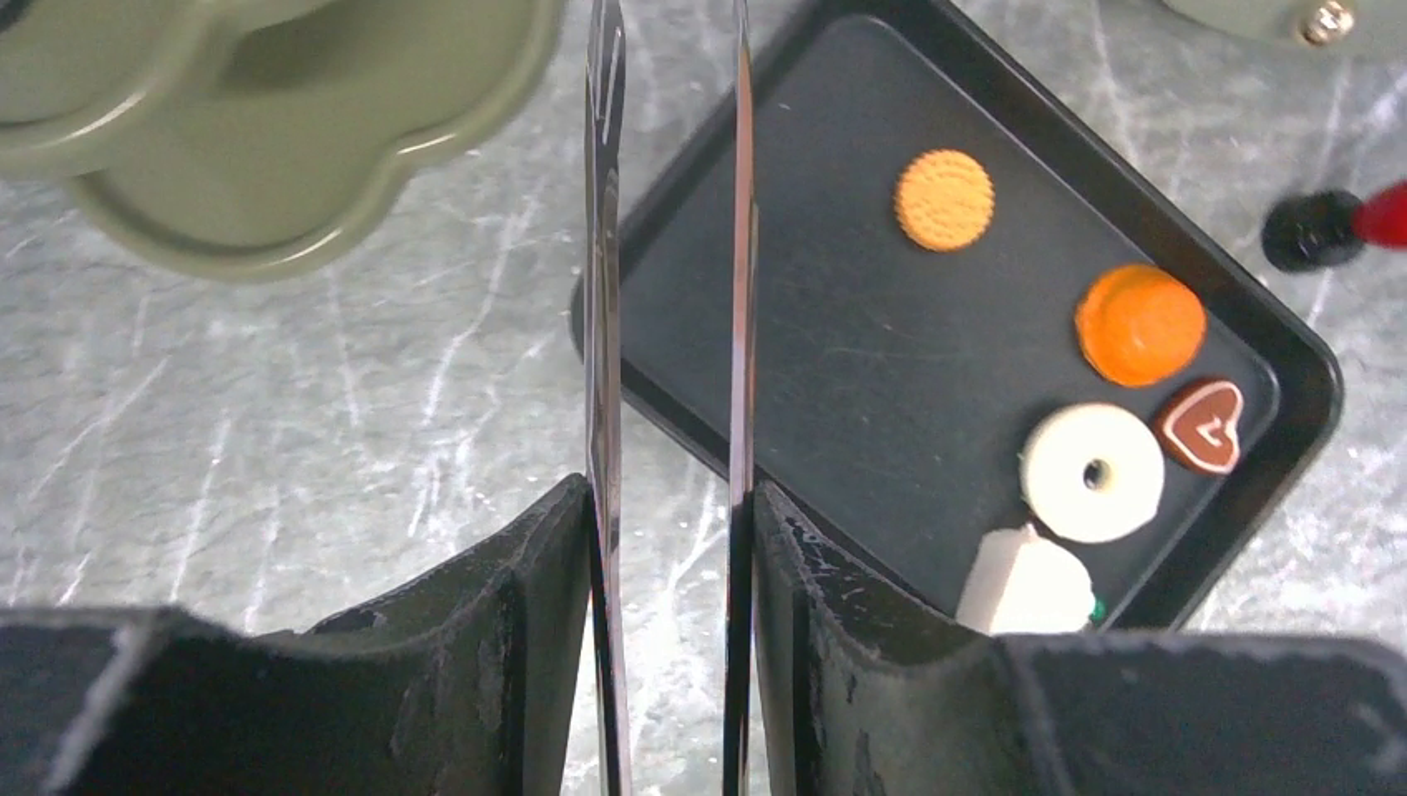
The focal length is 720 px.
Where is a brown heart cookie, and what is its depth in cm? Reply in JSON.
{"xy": [1193, 423], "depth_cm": 36.8}
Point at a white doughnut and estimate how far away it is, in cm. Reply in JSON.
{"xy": [1092, 435], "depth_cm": 34.7}
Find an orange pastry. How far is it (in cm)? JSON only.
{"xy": [1140, 315], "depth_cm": 34.8}
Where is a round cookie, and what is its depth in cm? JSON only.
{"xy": [944, 199], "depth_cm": 34.9}
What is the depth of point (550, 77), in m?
0.344
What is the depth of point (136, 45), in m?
0.204
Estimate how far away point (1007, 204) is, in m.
0.363
